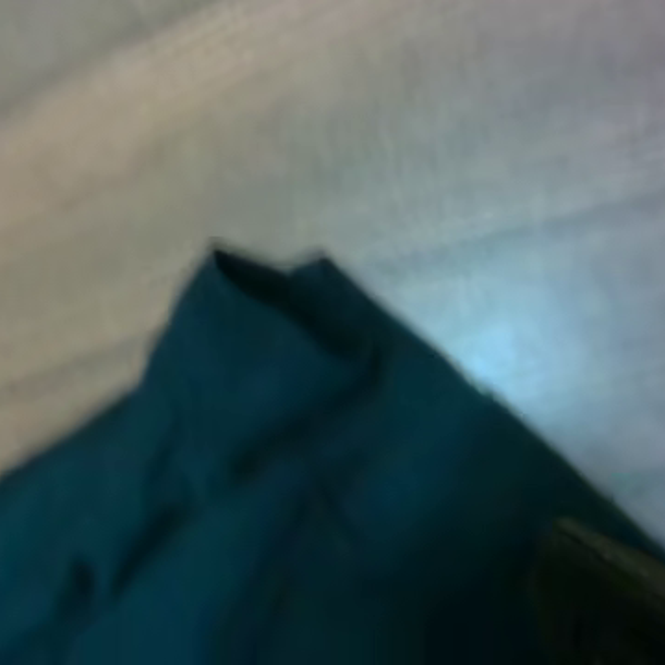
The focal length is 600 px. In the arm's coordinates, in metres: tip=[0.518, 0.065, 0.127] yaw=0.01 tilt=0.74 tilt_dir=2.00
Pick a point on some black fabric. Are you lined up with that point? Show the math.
Black fabric: pixel (290, 514)
Where the gripper would land if it went straight down: (379, 509)
Offset right in the image ≈ -0.033 m
Offset up in the image ≈ -0.003 m
Image right, in the arm's axes = (cos(yaw), sin(yaw)) = (cos(0.01), sin(0.01)) = (1.000, 0.010)
Image up, in the arm's axes = (-sin(yaw), cos(yaw)) = (-0.010, 1.000)
Move = offset right × image right + offset up × image up = -0.033 × (1.000, 0.010) + (-0.003) × (-0.010, 1.000) = (-0.033, -0.003) m
Goal = tip + move = (0.518, 0.065) + (-0.033, -0.003) = (0.485, 0.062) m
Distance to move = √((-0.033)² + (-0.003)²) = 0.033 m
Lined up (within 0.02 m)? 0.033 ≥ 0.02, so no
